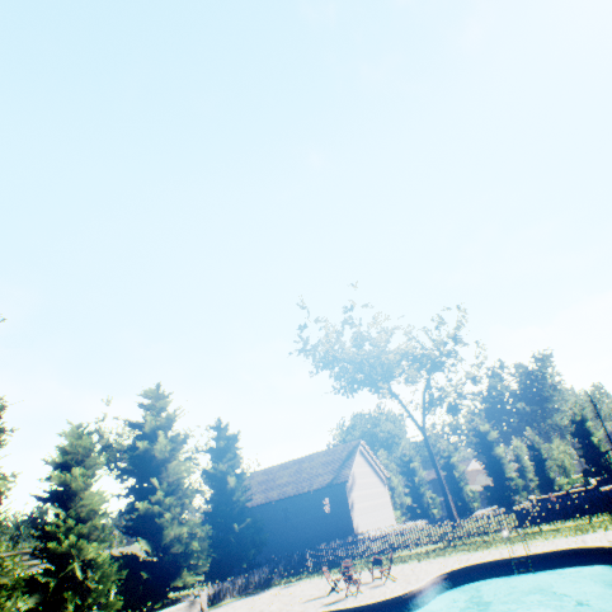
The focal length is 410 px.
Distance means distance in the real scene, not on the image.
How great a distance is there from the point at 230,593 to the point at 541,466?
128 feet

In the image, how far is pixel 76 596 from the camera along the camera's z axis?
719 inches

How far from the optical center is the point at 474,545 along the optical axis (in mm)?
20985

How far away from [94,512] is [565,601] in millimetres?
21661

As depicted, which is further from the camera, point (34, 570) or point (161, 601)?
point (34, 570)

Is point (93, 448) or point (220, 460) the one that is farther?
point (220, 460)

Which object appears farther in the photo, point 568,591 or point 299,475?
point 299,475

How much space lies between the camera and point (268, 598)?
20.2 meters

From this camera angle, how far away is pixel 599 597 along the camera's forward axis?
13650 mm

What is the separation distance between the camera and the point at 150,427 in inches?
1048

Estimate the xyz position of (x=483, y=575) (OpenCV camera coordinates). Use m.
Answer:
(7.61, 11.59, 15.97)

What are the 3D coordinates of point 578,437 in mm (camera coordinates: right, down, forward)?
(32354, 15643, 44549)

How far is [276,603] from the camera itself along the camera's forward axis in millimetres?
18354

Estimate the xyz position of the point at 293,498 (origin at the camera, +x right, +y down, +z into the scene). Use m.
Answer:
(-1.15, 20.43, 41.57)

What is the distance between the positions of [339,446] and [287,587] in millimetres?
23812

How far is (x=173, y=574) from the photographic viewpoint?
22721mm

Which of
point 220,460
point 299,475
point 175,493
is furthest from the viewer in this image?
point 299,475

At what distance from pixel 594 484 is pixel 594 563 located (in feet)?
68.2

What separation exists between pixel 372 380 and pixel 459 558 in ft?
57.9

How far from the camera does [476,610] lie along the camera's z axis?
15471mm

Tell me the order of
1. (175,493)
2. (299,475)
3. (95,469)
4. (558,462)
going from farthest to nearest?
1. (558,462)
2. (299,475)
3. (175,493)
4. (95,469)

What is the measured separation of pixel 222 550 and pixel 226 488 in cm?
444

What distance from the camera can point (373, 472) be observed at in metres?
45.1
